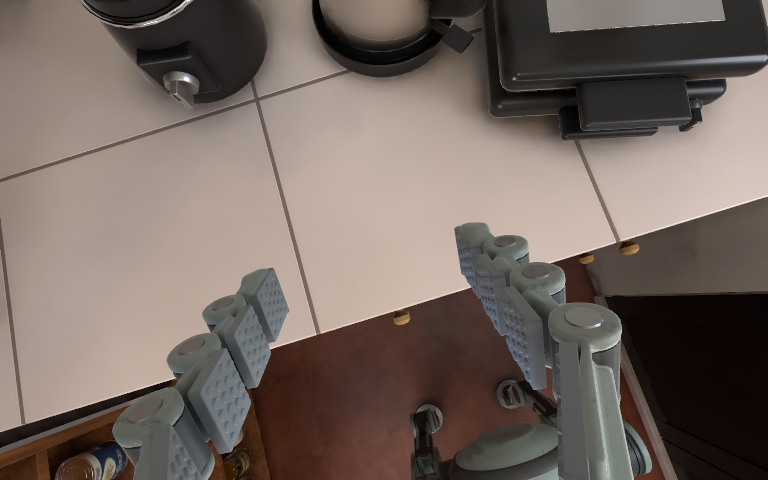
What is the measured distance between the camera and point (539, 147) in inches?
17.18

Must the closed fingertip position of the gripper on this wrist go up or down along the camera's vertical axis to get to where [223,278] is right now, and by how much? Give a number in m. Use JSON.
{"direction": "down", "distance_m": 0.027}

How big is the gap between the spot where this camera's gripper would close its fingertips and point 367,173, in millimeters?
311

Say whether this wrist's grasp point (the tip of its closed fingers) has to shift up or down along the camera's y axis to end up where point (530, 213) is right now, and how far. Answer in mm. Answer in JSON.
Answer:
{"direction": "up", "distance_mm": 48}

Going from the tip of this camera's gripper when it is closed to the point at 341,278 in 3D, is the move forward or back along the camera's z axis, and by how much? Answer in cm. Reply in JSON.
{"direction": "forward", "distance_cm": 27.7}

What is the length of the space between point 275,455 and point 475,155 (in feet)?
4.094

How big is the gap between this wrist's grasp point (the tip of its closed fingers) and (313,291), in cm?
29.0

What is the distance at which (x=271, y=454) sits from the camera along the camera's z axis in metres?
1.251

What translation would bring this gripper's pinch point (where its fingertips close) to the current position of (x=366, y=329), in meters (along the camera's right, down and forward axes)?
(-0.055, 0.294, 1.150)

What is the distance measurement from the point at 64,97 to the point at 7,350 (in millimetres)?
320

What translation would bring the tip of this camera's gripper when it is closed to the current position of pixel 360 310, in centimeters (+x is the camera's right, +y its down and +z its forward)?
(-2.1, 6.1, 27.0)

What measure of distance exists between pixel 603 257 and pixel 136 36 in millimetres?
1246

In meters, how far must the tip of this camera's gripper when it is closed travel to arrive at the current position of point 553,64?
0.320

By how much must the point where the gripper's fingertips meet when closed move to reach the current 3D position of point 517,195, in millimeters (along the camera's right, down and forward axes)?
(159, -69, 280)

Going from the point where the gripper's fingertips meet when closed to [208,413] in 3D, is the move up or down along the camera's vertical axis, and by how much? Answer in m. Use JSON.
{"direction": "down", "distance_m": 0.026}

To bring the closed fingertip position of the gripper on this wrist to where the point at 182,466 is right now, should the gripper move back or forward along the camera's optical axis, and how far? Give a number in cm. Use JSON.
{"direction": "back", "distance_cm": 6.8}

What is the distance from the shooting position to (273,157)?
455 millimetres

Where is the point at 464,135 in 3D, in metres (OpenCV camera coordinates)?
(0.096, -0.125, 0.444)

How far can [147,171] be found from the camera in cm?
46.2

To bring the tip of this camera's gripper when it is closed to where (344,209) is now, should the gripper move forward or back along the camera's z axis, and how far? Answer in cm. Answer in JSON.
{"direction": "forward", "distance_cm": 29.0}
